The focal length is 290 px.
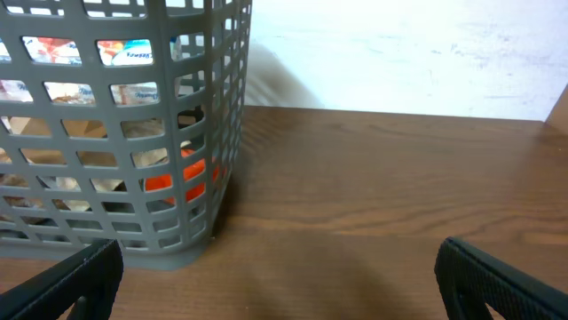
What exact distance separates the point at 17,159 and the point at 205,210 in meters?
0.14

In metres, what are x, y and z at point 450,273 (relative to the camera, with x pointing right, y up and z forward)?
(0.051, -0.035, 0.087)

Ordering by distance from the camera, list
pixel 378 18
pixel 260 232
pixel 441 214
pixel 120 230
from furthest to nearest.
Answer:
1. pixel 378 18
2. pixel 441 214
3. pixel 260 232
4. pixel 120 230

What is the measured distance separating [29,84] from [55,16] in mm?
43

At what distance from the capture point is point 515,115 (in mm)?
612

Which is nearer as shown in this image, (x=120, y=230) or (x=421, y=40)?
(x=120, y=230)

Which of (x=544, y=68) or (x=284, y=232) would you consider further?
(x=544, y=68)

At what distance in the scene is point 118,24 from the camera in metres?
0.13

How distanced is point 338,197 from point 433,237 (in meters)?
0.12

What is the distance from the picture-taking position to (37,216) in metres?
0.23

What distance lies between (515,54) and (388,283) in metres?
0.54

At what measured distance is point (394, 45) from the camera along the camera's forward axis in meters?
0.55

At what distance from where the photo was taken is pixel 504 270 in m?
0.07

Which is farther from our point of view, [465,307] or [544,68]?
[544,68]

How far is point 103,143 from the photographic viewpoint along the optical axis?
0.17m

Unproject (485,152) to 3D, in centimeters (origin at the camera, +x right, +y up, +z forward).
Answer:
(35.5, 1.1, 49.6)

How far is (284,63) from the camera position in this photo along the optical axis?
22.63 inches

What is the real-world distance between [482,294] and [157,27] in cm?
16.5

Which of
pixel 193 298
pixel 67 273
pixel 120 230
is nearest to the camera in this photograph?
pixel 67 273

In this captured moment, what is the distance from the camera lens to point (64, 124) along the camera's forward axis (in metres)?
0.18

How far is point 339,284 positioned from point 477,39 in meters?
0.53

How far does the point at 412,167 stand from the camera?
448 millimetres

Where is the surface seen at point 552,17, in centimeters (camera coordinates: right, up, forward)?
(48.0, 25.0, 50.8)
